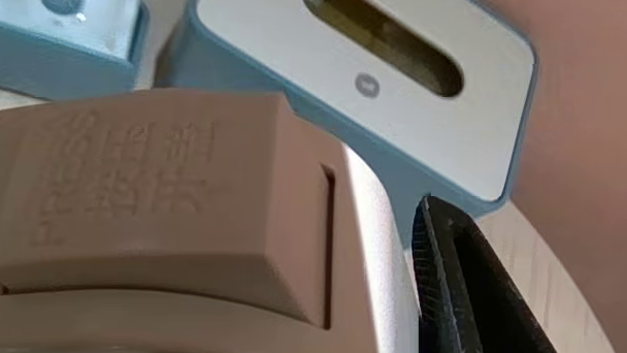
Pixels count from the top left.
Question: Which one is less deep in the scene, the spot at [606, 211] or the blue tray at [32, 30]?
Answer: The blue tray at [32, 30].

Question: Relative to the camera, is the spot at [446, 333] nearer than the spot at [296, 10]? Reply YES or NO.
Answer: YES.

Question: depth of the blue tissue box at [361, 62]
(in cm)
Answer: 30.4 cm.

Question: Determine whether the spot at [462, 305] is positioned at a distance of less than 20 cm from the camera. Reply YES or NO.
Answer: YES.

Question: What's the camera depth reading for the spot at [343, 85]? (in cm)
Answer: 29.5 cm.

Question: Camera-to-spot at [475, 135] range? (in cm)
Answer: 31.6 cm.

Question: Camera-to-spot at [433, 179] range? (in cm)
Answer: 29.7 cm.

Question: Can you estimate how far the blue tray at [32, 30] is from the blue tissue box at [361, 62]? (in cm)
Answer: 14.2 cm.

